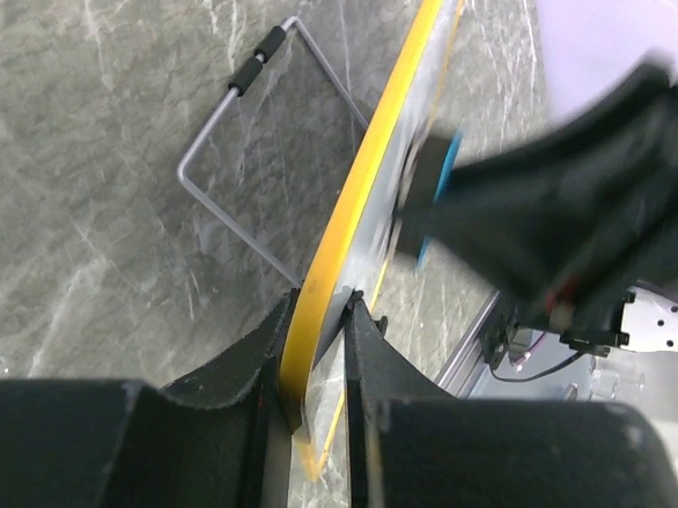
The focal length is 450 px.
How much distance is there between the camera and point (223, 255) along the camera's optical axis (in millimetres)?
283

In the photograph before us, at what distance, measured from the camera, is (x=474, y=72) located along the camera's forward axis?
494 mm

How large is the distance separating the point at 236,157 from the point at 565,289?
0.200 metres

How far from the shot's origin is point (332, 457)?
379 millimetres

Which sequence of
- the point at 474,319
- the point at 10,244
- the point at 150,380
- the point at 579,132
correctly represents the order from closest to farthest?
the point at 579,132, the point at 10,244, the point at 150,380, the point at 474,319

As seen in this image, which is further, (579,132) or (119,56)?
(119,56)

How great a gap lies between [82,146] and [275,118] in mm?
124

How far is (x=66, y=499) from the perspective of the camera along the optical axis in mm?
30

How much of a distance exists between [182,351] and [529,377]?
0.595 meters

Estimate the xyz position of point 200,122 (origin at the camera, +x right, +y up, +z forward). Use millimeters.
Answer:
(-81, 77, 263)

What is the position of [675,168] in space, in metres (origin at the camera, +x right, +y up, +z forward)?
(0.115, 0.029, 0.153)

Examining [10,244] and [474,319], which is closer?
[10,244]

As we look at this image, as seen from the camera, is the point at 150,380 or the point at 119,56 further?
the point at 150,380

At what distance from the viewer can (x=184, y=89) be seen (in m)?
0.254

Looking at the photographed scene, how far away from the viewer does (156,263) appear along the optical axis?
0.827 feet

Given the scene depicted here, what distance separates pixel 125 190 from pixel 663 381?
1.210 m

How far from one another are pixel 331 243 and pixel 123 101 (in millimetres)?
174

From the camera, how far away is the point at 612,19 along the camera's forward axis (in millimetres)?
605

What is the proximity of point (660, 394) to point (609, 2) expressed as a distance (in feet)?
2.911

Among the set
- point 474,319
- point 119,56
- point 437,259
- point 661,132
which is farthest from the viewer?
point 474,319

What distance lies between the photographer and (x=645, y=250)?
0.172m

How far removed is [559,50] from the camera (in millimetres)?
643

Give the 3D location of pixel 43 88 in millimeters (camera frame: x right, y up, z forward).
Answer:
(-135, 76, 205)
